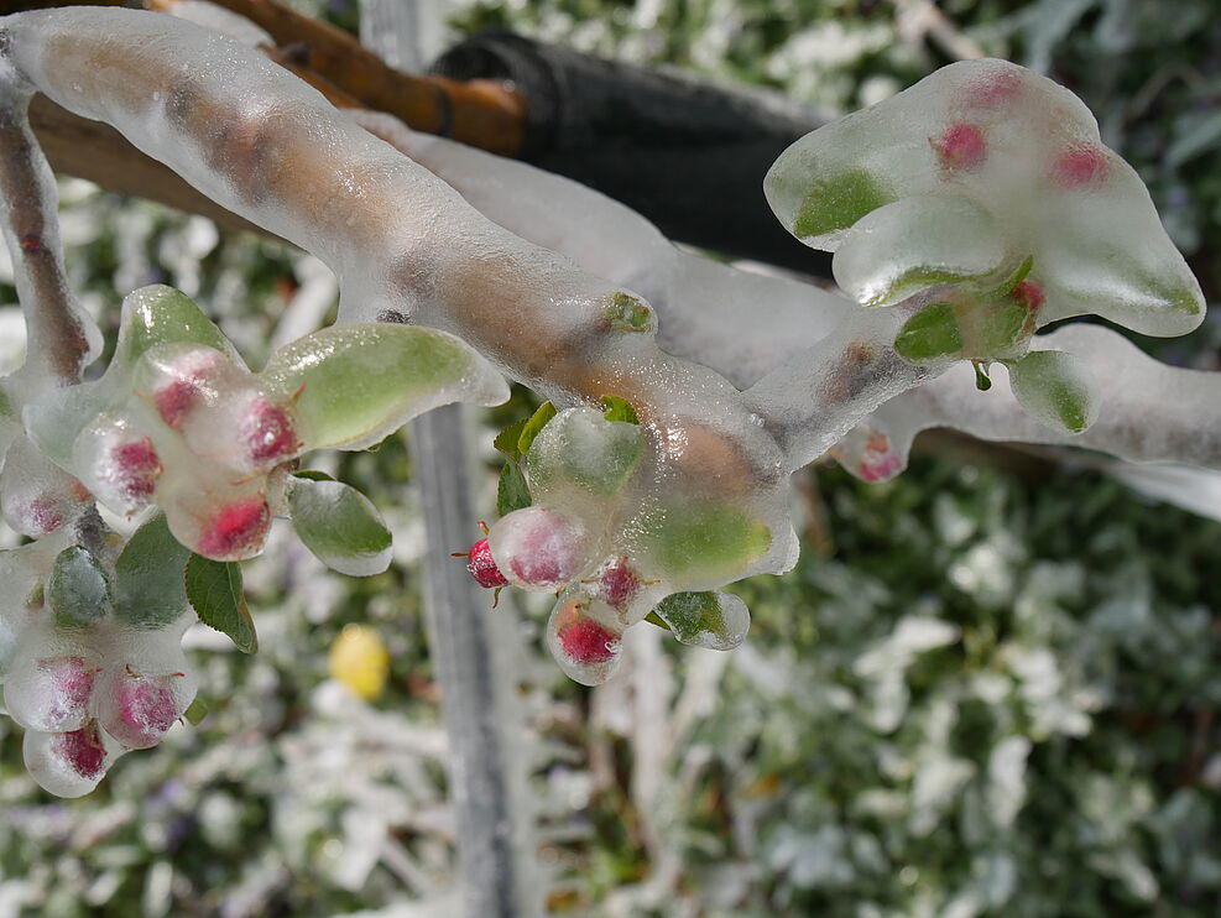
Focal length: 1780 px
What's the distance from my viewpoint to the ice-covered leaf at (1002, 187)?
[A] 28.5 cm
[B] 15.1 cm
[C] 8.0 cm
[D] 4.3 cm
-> [A]
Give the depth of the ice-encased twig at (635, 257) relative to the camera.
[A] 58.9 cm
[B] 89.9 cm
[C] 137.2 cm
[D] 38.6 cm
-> [D]
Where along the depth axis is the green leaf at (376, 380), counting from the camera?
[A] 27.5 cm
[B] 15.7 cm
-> [A]
